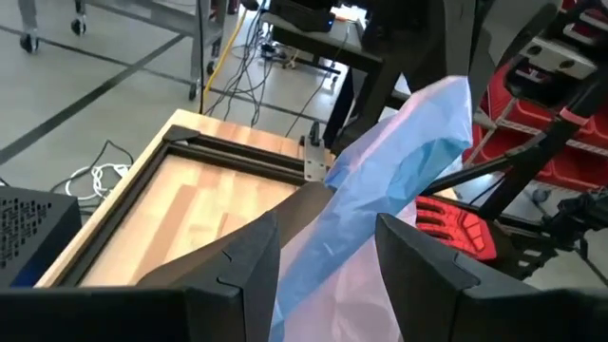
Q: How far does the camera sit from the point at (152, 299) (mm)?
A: 34 millimeters from the camera.
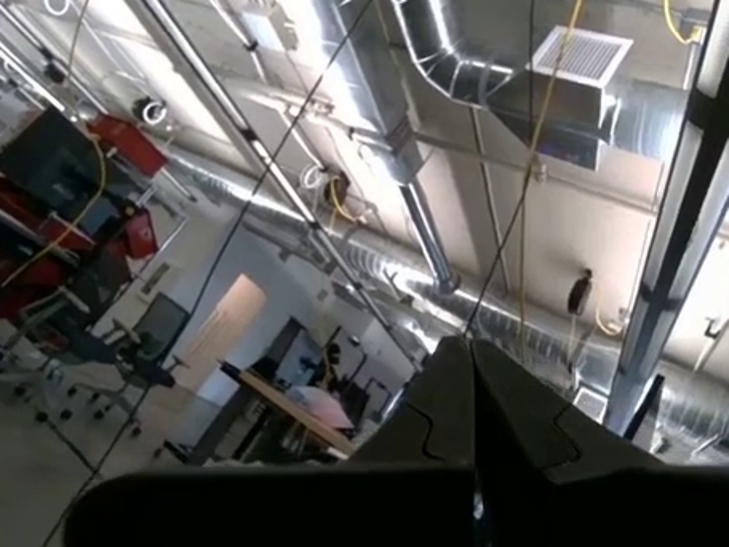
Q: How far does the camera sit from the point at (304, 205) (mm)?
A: 4577 millimeters from the camera.
